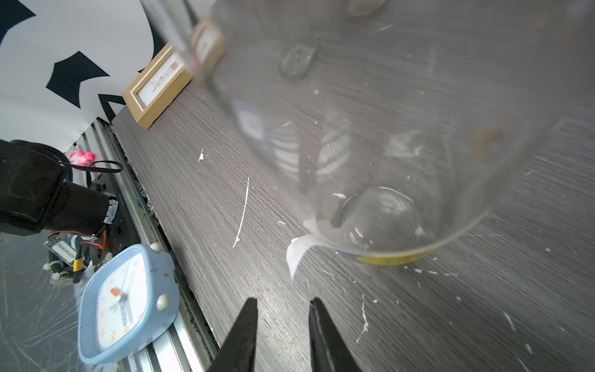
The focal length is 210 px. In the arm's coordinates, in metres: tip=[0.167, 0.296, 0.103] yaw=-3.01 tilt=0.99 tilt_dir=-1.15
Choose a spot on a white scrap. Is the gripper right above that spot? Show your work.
White scrap: pixel (249, 177)
Spot straight below the gripper: (332, 304)
Gap right in the picture ≈ -0.087 m
Gap up in the picture ≈ 0.125 m
Picture right, in the arm's axes = (cos(yaw), sin(yaw)) = (cos(-3.01), sin(-3.01)) = (-0.991, -0.131)
Picture up, in the arm's axes = (-sin(yaw), cos(yaw)) = (0.131, -0.991)
Move = gap right * picture right + gap up * picture up = -0.087 * (-0.991, -0.131) + 0.125 * (0.131, -0.991) = (0.103, -0.112) m
New position = tip + move = (0.167, 0.296) + (0.103, -0.112) = (0.270, 0.184) m
Distance to move = sqrt(0.103^2 + (-0.112)^2) = 0.152 m
Lined up (within 0.02 m)? 0.152 >= 0.02, so no
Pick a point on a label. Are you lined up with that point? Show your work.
Label: pixel (63, 250)
Spot straight below the gripper: (332, 304)
Gap right in the picture ≈ -0.367 m
Gap up in the picture ≈ 0.060 m
Picture right, in the arm's axes = (cos(yaw), sin(yaw)) = (cos(-3.01), sin(-3.01)) = (-0.991, -0.131)
Picture up, in the arm's axes = (-sin(yaw), cos(yaw)) = (0.131, -0.991)
Move = gap right * picture right + gap up * picture up = -0.367 * (-0.991, -0.131) + 0.060 * (0.131, -0.991) = (0.372, -0.011) m
New position = tip + move = (0.167, 0.296) + (0.372, -0.011) = (0.539, 0.285) m
Distance to move = sqrt(0.372^2 + (-0.011)^2) = 0.372 m
Lined up (within 0.02 m)? 0.372 >= 0.02, so no
